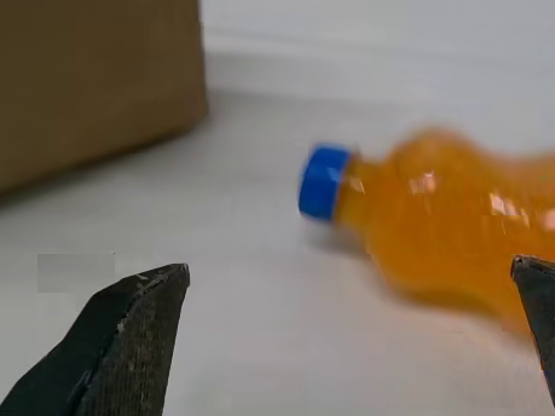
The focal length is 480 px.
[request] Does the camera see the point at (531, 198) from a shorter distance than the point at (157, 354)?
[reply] no
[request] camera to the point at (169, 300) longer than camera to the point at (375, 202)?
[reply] no
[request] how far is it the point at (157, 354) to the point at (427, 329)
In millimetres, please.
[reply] 117 mm
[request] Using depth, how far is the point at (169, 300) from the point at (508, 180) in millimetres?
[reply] 122 mm
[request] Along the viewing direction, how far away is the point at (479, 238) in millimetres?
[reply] 155 mm
